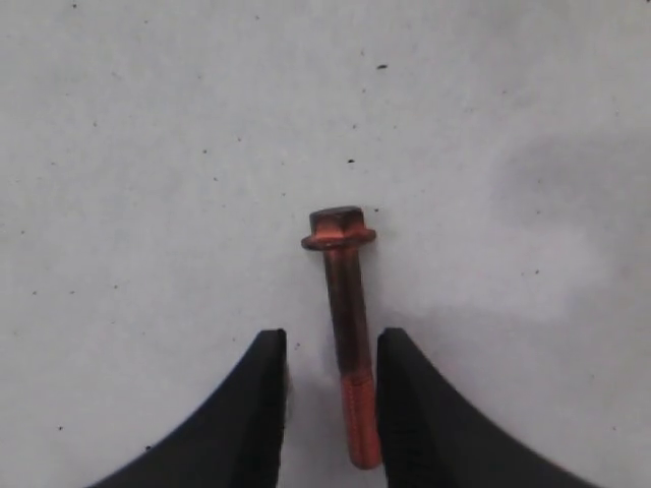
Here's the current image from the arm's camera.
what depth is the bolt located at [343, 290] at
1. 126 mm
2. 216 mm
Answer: 1
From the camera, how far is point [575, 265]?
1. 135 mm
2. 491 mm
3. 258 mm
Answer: 1
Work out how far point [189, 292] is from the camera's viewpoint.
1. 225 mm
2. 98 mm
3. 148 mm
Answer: 3
